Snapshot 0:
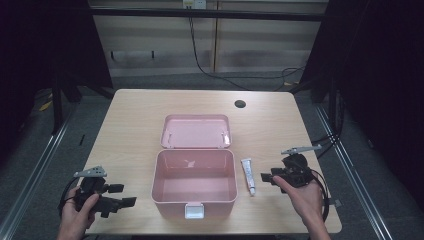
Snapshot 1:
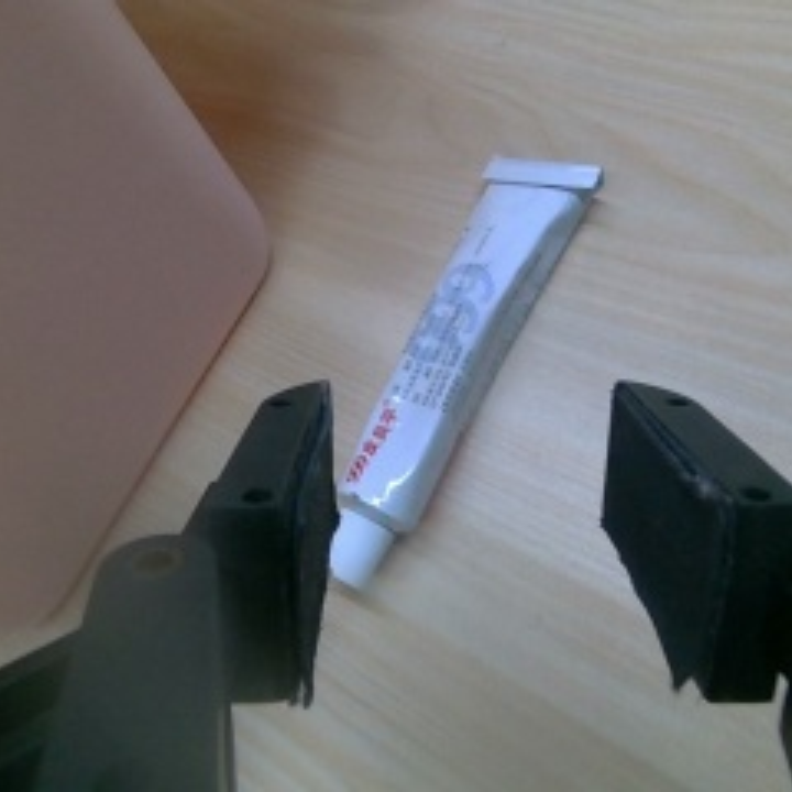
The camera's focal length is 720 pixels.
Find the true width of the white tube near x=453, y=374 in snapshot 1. About 2.4 cm.
